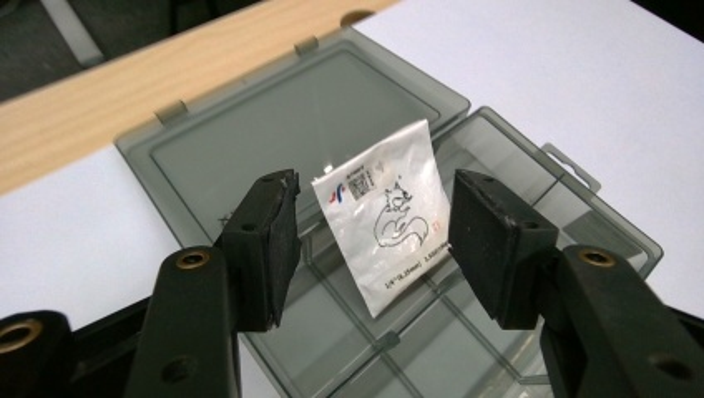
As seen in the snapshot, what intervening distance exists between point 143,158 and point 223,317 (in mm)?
201

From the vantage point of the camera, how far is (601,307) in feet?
0.190

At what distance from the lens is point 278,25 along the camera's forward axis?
343 mm

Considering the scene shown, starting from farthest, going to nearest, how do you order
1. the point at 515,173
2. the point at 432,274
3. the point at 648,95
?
the point at 648,95 > the point at 515,173 > the point at 432,274

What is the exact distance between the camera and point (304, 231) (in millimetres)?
186

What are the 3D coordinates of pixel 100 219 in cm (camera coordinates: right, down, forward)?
(-15.0, 1.2, 21.4)

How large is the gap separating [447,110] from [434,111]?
0.011m

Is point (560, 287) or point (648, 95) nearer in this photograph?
point (560, 287)

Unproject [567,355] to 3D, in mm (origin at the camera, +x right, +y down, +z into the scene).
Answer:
(39, 28, 65)

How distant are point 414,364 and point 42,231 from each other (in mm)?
224

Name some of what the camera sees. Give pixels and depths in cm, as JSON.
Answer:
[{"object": "small silvery packet", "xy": [382, 218], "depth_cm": 19.4}]

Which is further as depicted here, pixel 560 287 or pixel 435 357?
pixel 435 357

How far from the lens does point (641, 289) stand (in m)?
0.062

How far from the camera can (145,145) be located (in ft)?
0.754

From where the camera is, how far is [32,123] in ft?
0.865

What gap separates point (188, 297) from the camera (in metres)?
0.065

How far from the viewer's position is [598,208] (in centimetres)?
20.8

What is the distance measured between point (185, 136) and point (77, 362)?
7.92 inches
